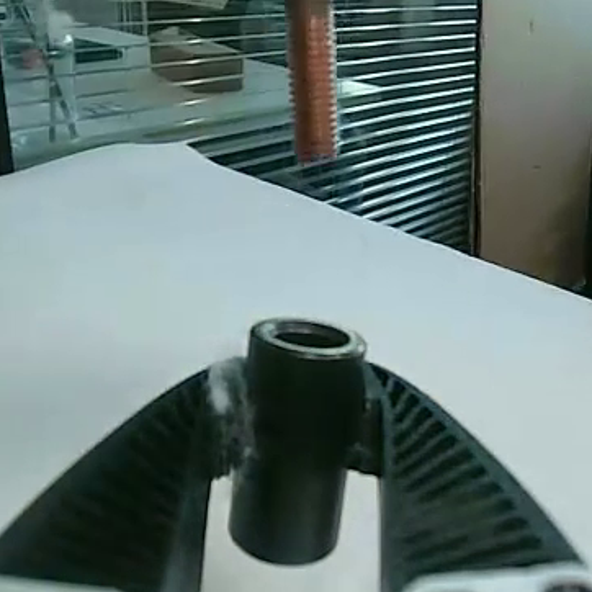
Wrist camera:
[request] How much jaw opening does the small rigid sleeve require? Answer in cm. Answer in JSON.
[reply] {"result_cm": 2.1}
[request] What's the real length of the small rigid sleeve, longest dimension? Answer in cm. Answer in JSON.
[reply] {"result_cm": 4.3}
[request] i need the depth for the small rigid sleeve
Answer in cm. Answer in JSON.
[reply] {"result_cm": 12.1}
